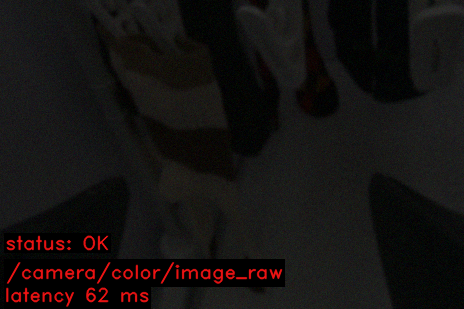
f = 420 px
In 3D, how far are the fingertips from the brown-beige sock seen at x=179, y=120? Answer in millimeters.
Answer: 168 millimetres.
